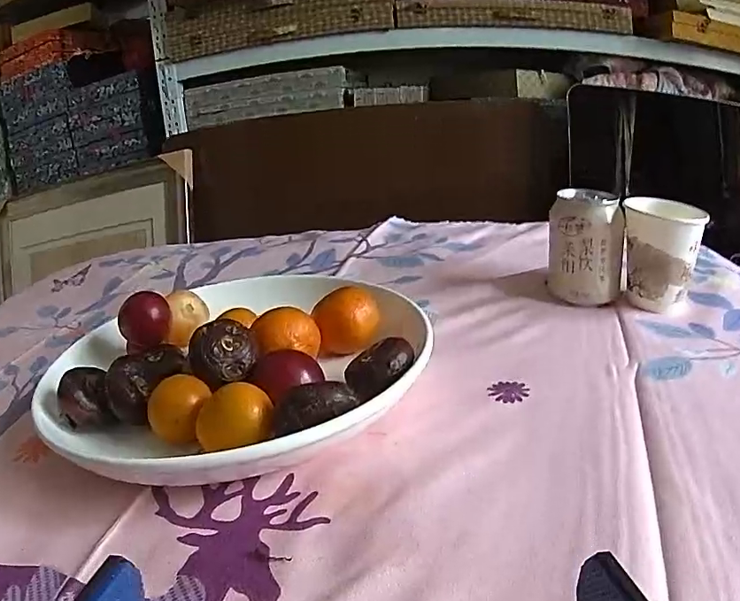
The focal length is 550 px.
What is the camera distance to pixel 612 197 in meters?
0.419

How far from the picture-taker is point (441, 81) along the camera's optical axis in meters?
1.281

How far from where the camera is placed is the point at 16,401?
358 mm

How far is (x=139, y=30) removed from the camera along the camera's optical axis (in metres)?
1.623

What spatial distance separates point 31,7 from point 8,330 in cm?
139.2

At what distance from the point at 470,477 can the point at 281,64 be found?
3.989 feet

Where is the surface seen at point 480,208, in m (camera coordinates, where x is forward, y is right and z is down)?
(1.190, 0.242, -0.209)

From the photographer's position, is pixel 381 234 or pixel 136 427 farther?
pixel 381 234

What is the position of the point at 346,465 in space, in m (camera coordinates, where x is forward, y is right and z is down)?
(0.265, -0.012, 0.082)

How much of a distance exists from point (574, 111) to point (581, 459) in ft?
3.160

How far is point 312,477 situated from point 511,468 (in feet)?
0.324

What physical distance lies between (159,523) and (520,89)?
3.886 ft

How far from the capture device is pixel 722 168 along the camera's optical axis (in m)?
0.994

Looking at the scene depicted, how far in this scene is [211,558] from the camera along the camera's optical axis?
21.1 centimetres

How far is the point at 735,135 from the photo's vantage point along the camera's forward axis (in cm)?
96.9

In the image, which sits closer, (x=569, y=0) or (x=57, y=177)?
(x=569, y=0)

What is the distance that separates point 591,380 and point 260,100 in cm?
113.7

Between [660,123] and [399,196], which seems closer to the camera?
[660,123]

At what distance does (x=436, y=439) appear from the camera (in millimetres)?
279

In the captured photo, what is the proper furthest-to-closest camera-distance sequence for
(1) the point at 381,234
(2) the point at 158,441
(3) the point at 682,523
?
1. (1) the point at 381,234
2. (2) the point at 158,441
3. (3) the point at 682,523

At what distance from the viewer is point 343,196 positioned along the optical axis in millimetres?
1229

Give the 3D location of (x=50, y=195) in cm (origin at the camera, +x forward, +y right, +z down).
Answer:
(127.7, -84.5, -32.1)

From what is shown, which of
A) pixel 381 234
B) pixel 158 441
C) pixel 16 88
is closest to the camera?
pixel 158 441
